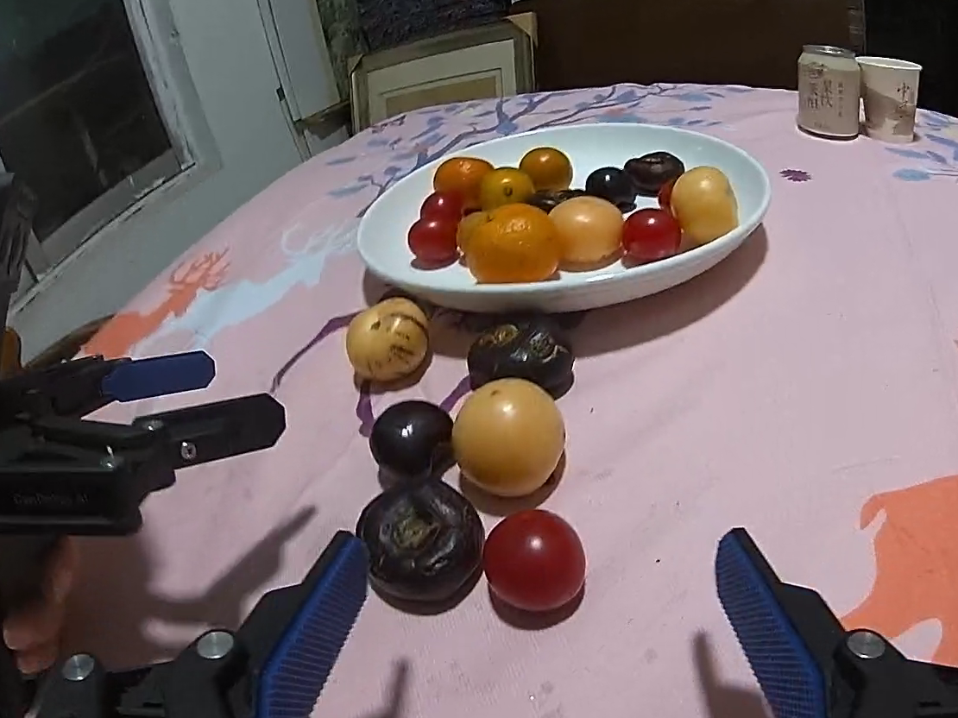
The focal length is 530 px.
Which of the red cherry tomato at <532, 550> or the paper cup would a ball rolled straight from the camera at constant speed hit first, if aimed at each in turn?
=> the red cherry tomato
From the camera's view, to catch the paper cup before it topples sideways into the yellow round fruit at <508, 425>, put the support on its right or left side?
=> left
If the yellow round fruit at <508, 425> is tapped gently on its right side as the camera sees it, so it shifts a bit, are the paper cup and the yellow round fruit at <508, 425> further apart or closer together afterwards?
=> further apart
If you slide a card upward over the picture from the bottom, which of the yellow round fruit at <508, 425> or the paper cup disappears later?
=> the paper cup
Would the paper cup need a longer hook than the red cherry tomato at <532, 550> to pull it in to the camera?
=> yes
